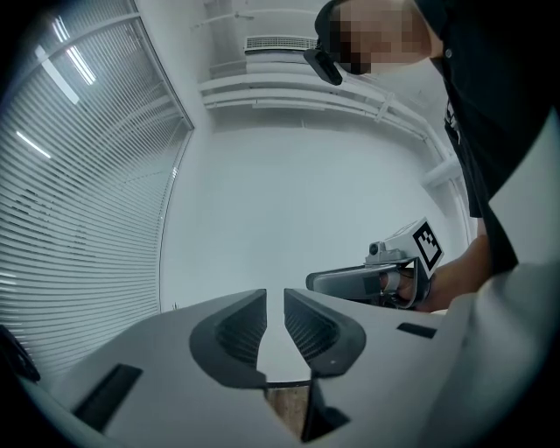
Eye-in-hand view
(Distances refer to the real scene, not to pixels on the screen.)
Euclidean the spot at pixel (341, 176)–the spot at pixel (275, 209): 77.3 cm
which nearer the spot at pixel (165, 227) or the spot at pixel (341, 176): the spot at pixel (165, 227)
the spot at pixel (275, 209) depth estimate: 111.5 cm
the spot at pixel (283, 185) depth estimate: 117.7 cm
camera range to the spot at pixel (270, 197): 114.3 cm
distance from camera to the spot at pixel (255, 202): 112.7 cm
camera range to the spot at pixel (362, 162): 129.4 cm
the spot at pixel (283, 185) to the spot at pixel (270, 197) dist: 17.3 cm
